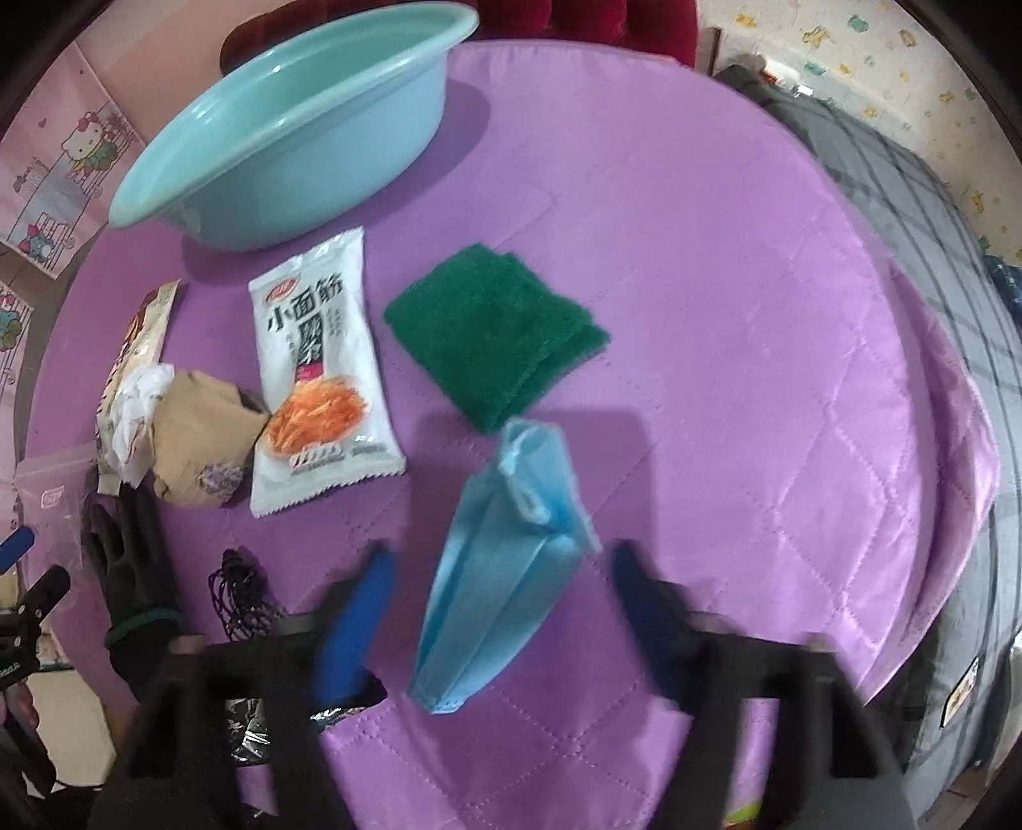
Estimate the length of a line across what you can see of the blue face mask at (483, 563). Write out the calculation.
Actual size: about 3.8 cm
Edge pixels: (447, 538), (551, 609)
Size in the image = sqrt((551 - 447)^2 + (609 - 538)^2) = 126 px
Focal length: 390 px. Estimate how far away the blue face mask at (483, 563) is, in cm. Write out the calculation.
Distance from the camera = focal length * actual size / size in the image = 390 * 3.8 / 126 = 11.8 cm
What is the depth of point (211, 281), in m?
0.20
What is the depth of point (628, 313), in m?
0.16
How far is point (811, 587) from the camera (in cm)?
11.9
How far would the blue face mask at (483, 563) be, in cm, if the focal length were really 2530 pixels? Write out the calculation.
Distance from the camera = focal length * actual size / size in the image = 2530 * 3.8 / 126 = 76.3 cm
